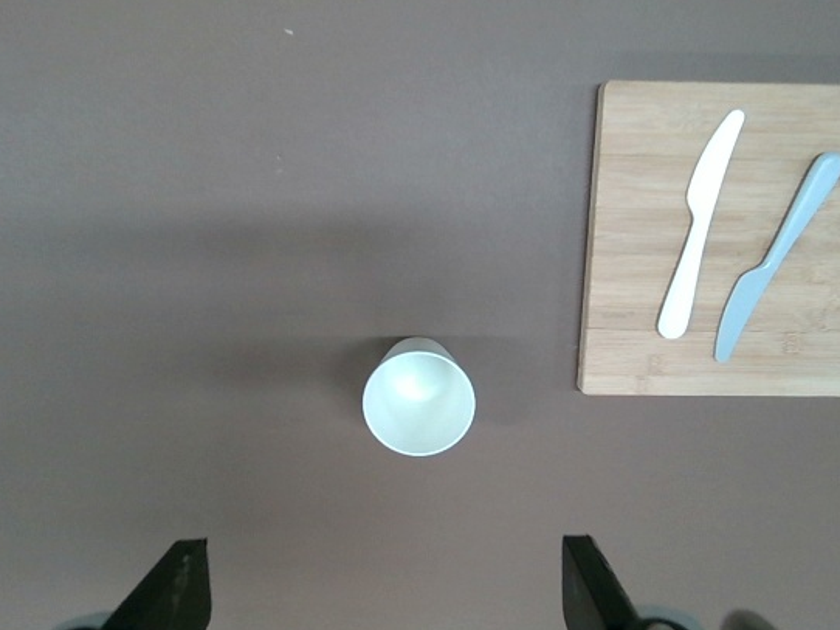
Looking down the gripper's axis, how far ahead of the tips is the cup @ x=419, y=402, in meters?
0.312 m
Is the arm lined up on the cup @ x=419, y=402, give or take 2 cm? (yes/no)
No
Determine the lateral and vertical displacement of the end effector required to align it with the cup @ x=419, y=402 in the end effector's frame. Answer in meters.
Right: 0.009 m / down: 0.035 m
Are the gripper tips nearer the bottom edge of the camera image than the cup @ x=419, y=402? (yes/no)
Yes
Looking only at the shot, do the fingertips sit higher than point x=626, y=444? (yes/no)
No
